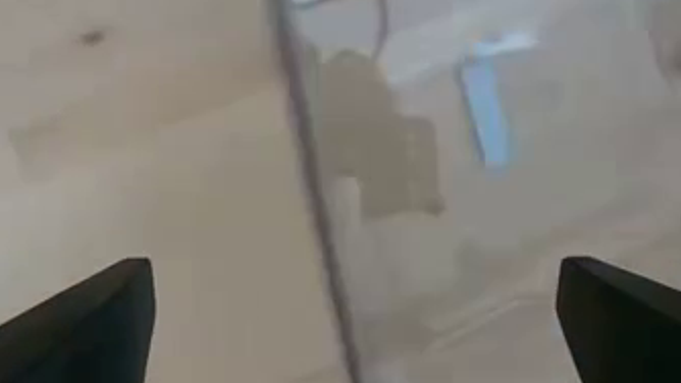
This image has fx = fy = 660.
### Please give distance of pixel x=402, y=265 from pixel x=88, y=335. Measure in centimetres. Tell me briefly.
About 14.2 centimeters, straight-line.

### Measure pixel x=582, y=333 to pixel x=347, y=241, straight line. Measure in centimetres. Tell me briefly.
Roughly 11.2 centimeters.

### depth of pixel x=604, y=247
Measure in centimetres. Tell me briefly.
It's 22.3 centimeters away.

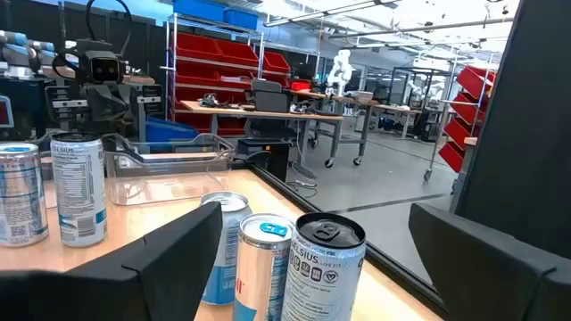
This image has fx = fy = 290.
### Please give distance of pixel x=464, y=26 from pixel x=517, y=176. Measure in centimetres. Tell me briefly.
About 480.2 centimeters, straight-line.

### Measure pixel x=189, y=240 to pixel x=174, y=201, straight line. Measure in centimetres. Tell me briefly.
Roughly 53.8 centimeters.

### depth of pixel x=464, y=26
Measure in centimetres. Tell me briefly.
It's 470.7 centimeters away.

